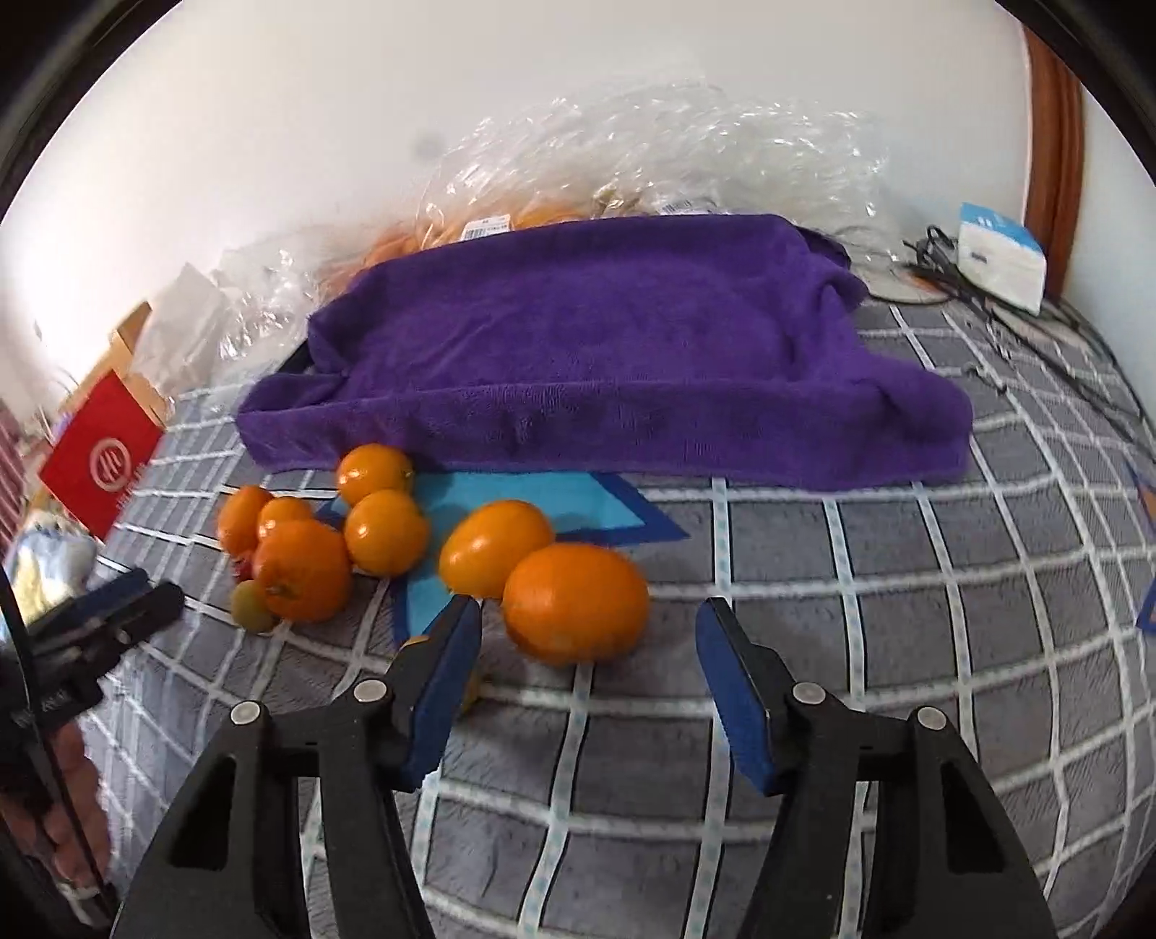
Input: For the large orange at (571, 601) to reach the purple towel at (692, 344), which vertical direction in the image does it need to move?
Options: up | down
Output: up
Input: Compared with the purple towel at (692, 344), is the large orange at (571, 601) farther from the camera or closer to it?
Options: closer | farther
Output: closer
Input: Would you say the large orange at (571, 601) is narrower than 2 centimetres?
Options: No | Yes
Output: No
